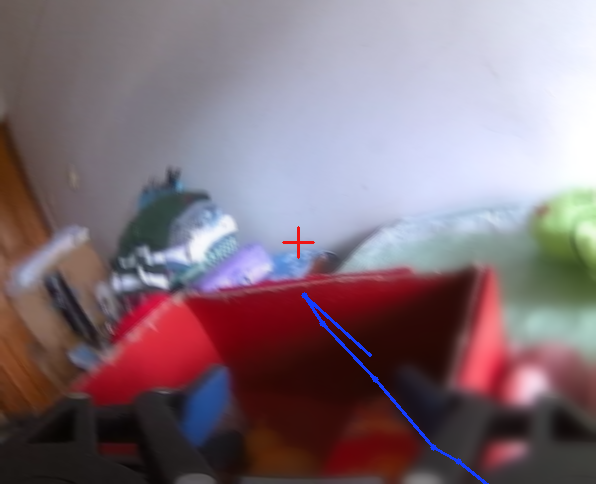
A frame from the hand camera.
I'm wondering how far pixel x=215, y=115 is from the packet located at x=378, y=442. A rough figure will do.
85 centimetres
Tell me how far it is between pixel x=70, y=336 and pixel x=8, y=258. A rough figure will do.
162 centimetres
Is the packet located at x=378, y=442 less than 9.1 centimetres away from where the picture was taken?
Nope
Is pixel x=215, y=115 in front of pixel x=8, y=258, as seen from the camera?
Yep
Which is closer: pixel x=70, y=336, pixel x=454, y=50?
Pixel x=454, y=50
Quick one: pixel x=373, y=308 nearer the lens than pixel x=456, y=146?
Yep
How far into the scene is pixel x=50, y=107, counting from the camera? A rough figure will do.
150 centimetres
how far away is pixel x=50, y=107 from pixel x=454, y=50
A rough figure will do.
176 centimetres
